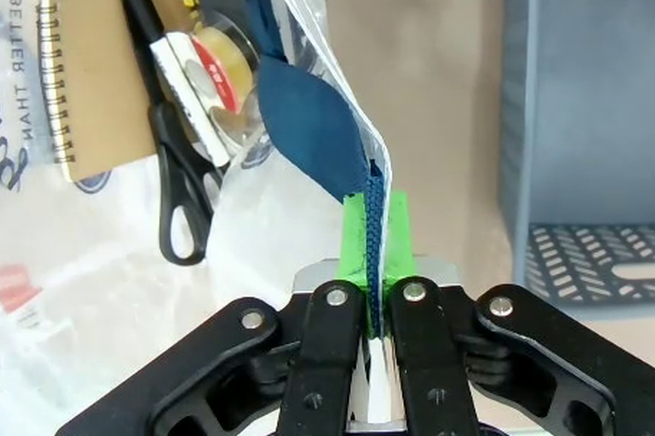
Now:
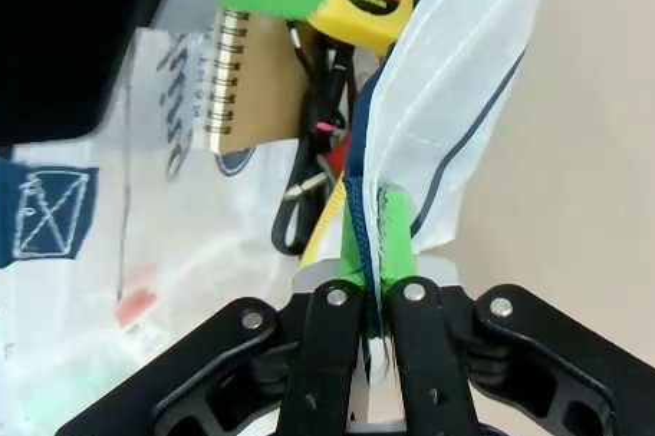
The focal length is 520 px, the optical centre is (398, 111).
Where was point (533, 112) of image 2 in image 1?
[394, 67]
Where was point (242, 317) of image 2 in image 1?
on the gripper
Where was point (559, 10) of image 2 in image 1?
out of view
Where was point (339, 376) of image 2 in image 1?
on the gripper
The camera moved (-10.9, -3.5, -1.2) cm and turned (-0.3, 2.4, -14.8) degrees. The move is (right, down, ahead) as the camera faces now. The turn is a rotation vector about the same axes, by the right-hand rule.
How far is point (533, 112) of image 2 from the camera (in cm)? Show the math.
Same point in image 1: (394, 67)
Lens distortion: small
Without the rotation = (394, 67) rotated by (0.3, -2.4, 14.8) degrees = (384, 62)
Disparity in x = 384 − 533 = -149 px
Pixels from centre = 384 − 398 = -14 px
Depth = (focal length × move right − pixels from centre × move ahead) / disparity = (520 × (-10.9) − (-14) × (-1.2)) / (-149) = (-5668 − 16.8) / (-149) = -5684.8 / (-149) = 38.2 cm
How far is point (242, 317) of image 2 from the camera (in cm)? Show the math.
Same point in image 1: it moves with the camera, so can't triangulate
Estimated depth ≈ 9.7 cm
